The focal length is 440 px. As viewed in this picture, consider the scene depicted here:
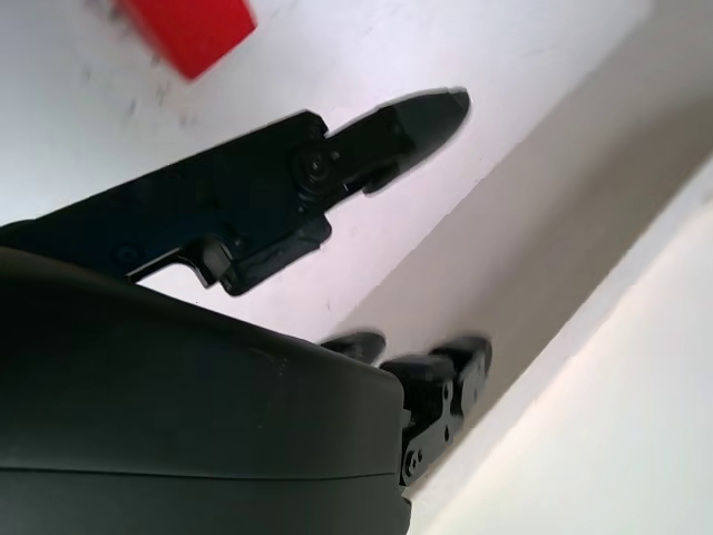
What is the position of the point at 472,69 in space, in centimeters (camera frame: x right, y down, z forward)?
(12.3, -22.8, 50.0)

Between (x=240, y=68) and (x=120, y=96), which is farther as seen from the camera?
(x=240, y=68)

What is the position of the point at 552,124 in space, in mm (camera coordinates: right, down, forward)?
(354, -275, 830)

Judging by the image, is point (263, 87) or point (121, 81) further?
point (263, 87)

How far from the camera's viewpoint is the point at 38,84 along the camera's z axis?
210 millimetres

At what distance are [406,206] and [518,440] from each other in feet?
1.65

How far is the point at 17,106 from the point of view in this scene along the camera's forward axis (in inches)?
8.26

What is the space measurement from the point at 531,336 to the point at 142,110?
82.8 centimetres

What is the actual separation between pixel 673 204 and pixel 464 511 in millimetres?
625

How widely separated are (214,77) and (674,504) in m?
0.96

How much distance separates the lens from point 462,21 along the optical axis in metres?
0.42

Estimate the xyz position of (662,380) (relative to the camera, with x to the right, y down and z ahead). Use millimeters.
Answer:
(567, 214, 831)

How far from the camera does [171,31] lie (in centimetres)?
19.4

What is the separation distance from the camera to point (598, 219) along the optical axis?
37.13 inches

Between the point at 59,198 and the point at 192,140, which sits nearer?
the point at 59,198

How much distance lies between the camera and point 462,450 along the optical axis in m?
0.66

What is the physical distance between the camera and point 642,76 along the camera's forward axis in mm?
996

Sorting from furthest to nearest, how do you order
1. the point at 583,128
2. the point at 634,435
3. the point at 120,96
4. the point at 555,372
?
the point at 583,128
the point at 634,435
the point at 555,372
the point at 120,96

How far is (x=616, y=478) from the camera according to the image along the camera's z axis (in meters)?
0.79

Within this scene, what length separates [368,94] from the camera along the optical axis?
1.303 ft

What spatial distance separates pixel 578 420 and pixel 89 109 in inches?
34.92

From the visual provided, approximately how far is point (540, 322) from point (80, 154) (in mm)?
855

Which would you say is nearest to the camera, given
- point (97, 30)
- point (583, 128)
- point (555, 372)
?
point (97, 30)
